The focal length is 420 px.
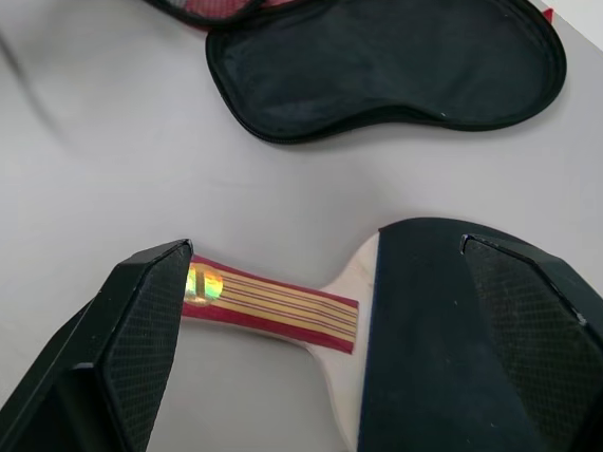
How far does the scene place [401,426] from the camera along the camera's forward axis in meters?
0.174

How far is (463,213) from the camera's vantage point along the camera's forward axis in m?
0.251

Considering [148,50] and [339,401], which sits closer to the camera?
[339,401]

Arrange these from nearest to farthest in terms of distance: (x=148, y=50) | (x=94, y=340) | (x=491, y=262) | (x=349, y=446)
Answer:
(x=94, y=340) → (x=491, y=262) → (x=349, y=446) → (x=148, y=50)

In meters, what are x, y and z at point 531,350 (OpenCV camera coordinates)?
(0.043, 0.023, 0.079)

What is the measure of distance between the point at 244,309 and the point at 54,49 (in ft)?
0.663

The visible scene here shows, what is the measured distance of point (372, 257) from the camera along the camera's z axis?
208 millimetres

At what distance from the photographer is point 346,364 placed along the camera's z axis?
0.186 metres

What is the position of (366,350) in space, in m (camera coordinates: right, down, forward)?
(0.029, 0.055, 0.189)

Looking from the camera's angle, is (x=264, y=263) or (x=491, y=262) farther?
(x=264, y=263)

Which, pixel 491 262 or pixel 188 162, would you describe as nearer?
pixel 491 262

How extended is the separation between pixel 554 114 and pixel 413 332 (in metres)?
0.214

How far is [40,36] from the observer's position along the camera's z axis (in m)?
0.247

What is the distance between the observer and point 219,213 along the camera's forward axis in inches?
8.54

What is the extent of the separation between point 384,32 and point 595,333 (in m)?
0.290

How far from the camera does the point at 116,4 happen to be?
0.274 meters

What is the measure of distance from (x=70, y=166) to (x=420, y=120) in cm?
21.2

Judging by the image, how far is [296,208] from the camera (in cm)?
22.9

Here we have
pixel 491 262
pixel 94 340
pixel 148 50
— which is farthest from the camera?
pixel 148 50

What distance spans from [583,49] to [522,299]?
35.2 cm

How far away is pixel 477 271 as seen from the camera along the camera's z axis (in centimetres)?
10.1

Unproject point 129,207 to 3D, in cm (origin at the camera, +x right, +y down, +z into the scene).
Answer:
(-8.8, -0.9, 20.9)

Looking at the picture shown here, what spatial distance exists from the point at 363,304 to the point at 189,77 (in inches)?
6.87
